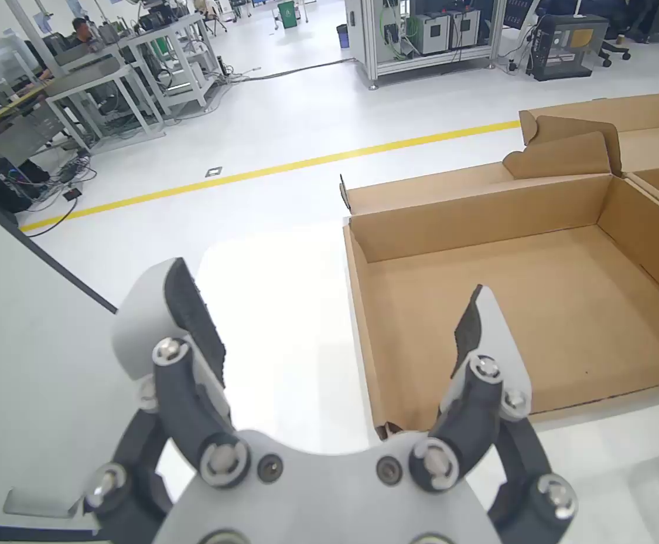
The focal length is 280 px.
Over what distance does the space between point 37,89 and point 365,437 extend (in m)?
4.275

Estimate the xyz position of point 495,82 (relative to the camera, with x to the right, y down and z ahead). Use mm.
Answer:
(1466, -1667, 2375)

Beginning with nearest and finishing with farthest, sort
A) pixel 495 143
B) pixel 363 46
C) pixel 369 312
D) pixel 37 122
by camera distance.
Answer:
1. pixel 369 312
2. pixel 495 143
3. pixel 363 46
4. pixel 37 122

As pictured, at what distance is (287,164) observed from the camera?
2075 millimetres

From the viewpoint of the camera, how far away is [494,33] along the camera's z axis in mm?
2394

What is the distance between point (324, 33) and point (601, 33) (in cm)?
383.6

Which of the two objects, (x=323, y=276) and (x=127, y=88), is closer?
(x=323, y=276)

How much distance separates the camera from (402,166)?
1805 millimetres

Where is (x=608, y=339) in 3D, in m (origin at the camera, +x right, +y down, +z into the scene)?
(0.262, 0.063, 0.246)

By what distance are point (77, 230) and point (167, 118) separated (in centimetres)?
185.9

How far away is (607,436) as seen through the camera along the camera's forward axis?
20.2 cm

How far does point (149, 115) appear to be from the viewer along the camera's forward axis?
10.526 feet

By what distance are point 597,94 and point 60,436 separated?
3.359m

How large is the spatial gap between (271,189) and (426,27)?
2.054 m

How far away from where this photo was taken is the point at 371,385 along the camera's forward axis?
0.654 feet

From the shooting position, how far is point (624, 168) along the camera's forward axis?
0.317 metres

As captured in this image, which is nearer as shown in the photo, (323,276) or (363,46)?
(323,276)

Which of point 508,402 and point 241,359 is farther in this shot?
point 241,359

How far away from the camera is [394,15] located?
2.330 m

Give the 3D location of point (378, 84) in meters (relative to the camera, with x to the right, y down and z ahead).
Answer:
(0.495, -1.891, 2.775)

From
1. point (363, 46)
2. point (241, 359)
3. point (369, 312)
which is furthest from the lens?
point (363, 46)

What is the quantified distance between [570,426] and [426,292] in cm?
17.0

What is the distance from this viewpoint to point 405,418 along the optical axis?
0.769 ft
